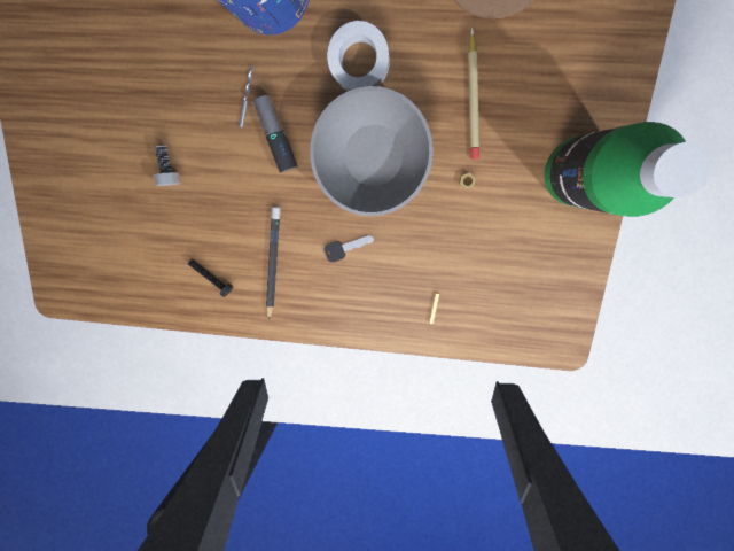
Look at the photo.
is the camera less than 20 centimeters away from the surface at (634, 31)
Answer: no
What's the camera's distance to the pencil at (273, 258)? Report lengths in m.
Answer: 0.377 meters
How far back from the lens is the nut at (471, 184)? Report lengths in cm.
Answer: 34.1 centimeters
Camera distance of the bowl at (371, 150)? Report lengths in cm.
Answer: 34.5 centimeters
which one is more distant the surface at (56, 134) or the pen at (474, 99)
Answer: the surface at (56, 134)
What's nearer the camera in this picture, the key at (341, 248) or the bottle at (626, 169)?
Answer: the bottle
